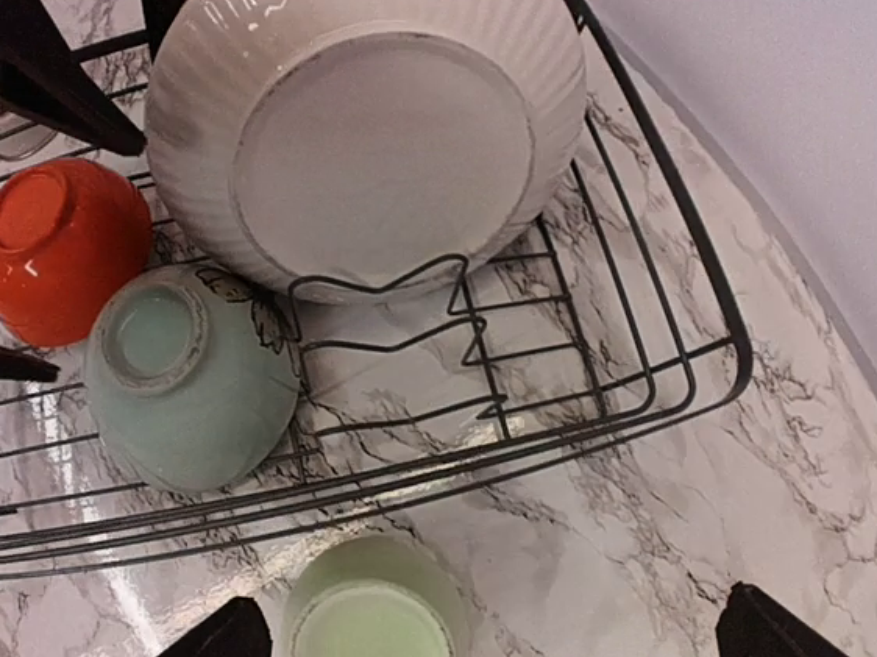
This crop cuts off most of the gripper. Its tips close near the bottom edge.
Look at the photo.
gripper advance to level with the white bowl at (355, 136) ... 0.146 meters.
L/R offset from the jaws to the rack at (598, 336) ... Right 0.066 meters.
lateral correction for the pale blue-green cup at (192, 356) ... Left 0.122 meters.
delta to the orange cup at (74, 219) (gripper frame) ... Left 0.211 meters, up 0.058 meters, forward 0.158 meters.
jaw alignment to the white bowl at (355, 136) ... Left 0.053 meters, up 0.079 meters.
remaining stroke from the gripper tips to the rack ... 0.233 meters.
